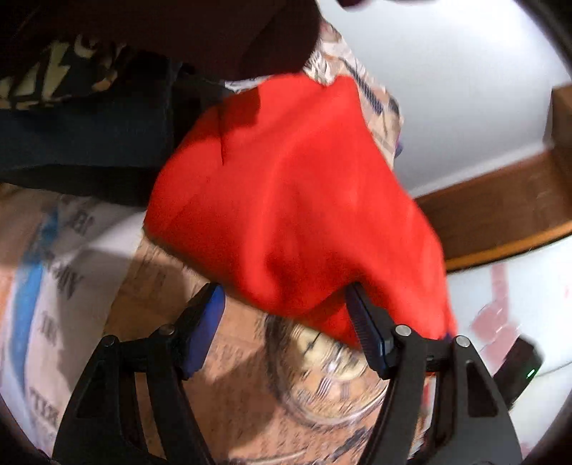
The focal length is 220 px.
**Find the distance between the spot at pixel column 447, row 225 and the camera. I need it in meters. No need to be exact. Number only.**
1.63

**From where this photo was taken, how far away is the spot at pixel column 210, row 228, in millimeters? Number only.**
101

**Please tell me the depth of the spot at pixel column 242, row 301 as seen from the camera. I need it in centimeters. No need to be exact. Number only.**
12

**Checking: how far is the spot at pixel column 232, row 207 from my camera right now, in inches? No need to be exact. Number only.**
4

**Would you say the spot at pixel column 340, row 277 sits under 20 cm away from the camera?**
Yes.

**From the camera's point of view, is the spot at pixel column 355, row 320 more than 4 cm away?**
Yes.

